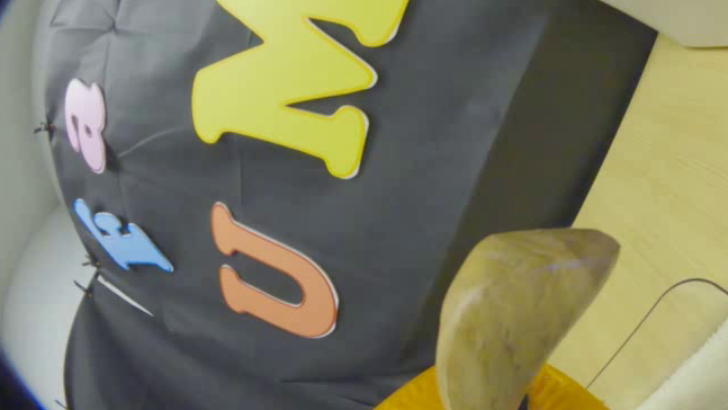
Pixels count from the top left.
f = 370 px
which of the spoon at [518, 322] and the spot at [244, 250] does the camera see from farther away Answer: the spot at [244, 250]
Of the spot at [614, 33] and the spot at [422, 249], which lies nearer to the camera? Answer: the spot at [614, 33]
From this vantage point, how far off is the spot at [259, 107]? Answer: around 51.1 cm
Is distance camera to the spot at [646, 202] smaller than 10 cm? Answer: no
